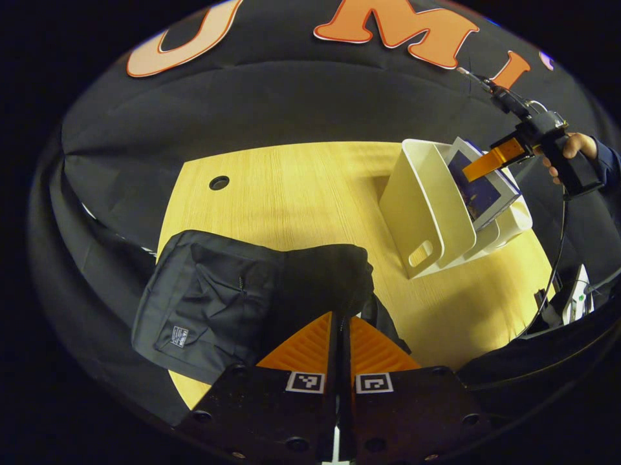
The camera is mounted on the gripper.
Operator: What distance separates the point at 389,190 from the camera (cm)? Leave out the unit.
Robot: 41.6
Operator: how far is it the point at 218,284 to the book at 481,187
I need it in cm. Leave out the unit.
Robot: 49.6
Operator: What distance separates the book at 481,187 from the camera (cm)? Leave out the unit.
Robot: 27.1
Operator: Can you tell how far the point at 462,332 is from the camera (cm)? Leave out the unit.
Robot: 30.8
